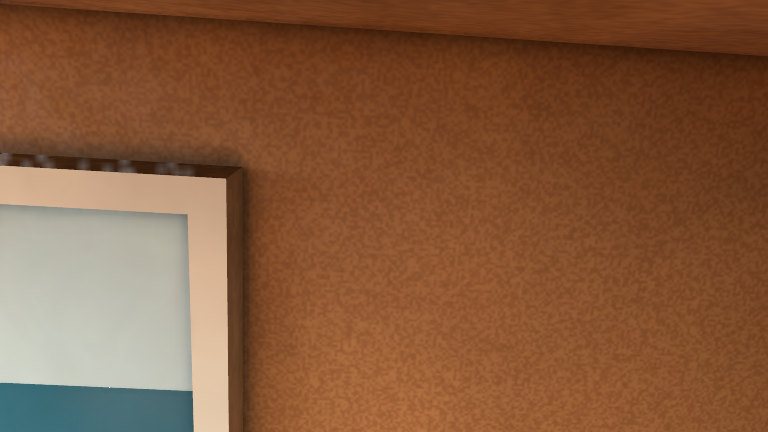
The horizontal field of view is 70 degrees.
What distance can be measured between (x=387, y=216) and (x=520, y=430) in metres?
0.435

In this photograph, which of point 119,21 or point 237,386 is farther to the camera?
point 237,386

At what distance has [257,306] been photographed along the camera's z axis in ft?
2.781

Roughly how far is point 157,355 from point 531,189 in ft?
1.943

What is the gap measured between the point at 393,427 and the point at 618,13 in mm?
720

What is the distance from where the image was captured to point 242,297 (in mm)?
831

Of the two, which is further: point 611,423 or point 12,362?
point 611,423

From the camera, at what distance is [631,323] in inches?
34.18

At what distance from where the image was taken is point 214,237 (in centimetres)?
71.4

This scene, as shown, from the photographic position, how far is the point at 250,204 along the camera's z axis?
806 mm

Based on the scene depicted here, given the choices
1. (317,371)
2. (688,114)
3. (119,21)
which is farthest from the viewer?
(317,371)

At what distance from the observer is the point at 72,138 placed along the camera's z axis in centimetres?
77.7

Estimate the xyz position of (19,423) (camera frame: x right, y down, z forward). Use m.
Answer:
(-0.536, 0.305, 0.801)

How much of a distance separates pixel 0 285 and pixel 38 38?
341mm

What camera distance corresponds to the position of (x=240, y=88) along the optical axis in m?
0.764

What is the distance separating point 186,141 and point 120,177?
0.388 feet

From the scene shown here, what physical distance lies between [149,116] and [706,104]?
79.6 cm

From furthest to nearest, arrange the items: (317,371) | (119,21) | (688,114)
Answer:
(317,371) > (688,114) > (119,21)

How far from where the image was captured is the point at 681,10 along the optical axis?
395 millimetres

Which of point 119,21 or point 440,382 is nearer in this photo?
point 119,21

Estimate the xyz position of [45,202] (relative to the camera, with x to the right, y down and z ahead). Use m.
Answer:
(-0.434, -0.017, 0.698)

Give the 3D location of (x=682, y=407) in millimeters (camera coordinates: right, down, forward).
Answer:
(498, 320, 909)

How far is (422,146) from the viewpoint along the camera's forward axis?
0.790 meters
